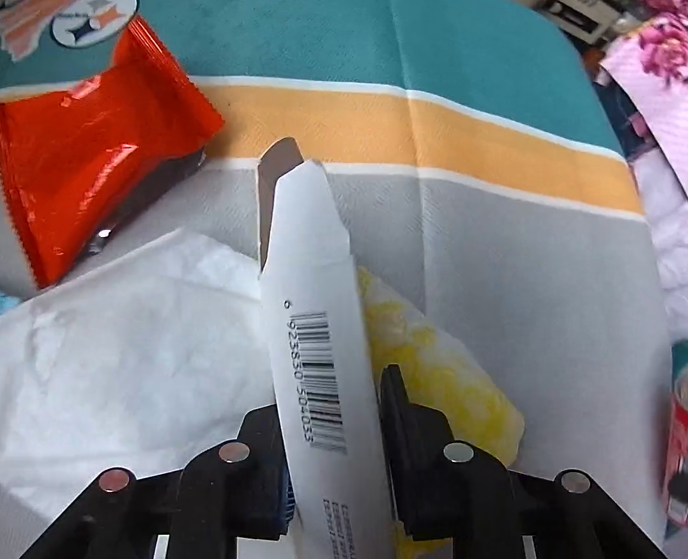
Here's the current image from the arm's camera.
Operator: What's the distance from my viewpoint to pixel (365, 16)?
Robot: 20.9 centimetres
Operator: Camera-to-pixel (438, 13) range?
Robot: 23.1 centimetres
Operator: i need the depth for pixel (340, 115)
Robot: 18.1 centimetres
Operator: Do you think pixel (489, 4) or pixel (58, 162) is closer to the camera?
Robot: Pixel (58, 162)
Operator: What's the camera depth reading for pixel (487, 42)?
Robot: 23.6 centimetres
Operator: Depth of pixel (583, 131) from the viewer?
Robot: 23.5 centimetres
